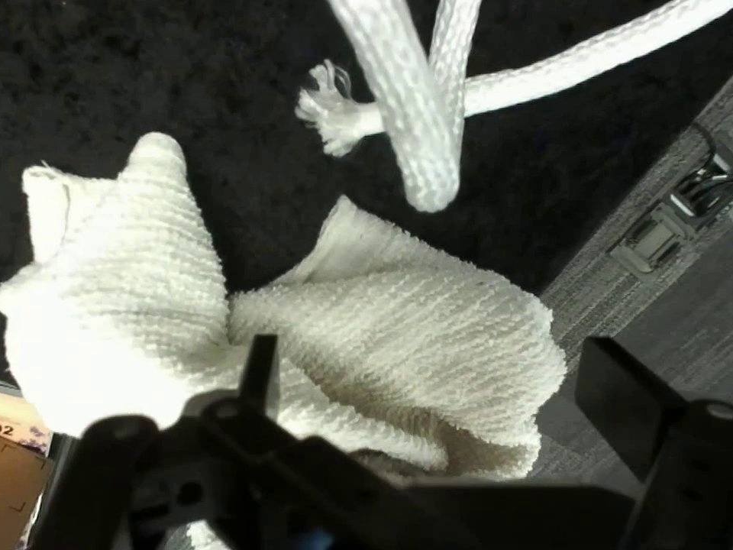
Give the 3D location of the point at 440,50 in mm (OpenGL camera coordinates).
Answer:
(25, 77, -195)

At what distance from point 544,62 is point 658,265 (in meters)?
1.290

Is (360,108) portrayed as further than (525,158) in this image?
No

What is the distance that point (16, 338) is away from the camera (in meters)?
0.182

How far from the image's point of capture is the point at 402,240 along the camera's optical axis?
223 millimetres

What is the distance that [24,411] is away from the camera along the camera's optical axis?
0.651 metres

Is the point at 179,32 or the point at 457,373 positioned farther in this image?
the point at 457,373

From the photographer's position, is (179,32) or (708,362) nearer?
(179,32)

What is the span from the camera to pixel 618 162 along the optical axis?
0.778 ft

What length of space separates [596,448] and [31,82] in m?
1.672

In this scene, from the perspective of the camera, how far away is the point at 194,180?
218 millimetres

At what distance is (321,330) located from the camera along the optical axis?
214 mm

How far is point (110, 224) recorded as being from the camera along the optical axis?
7.45 inches

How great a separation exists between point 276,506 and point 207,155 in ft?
0.512

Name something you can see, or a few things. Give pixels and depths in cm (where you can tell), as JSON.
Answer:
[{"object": "thick white braided rope", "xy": [400, 100]}, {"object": "crumpled off-white ribbed towel", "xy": [414, 328], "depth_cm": 21.3}]

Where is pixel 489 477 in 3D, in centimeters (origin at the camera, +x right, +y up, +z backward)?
(5.1, -8.5, -23.8)

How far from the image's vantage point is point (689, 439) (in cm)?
10.3

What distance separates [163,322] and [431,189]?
0.099 meters
